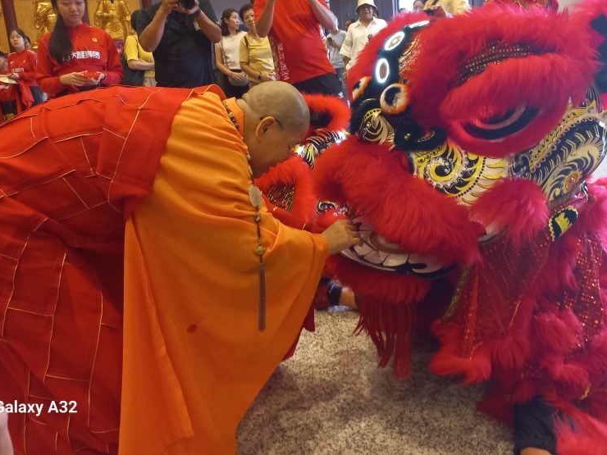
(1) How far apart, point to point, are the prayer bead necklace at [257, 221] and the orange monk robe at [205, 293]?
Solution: Best guess: 225 millimetres.
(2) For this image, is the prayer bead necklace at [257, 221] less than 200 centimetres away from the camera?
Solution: Yes
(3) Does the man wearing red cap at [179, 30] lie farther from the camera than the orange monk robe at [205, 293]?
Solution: Yes
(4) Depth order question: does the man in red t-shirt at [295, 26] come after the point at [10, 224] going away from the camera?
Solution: Yes
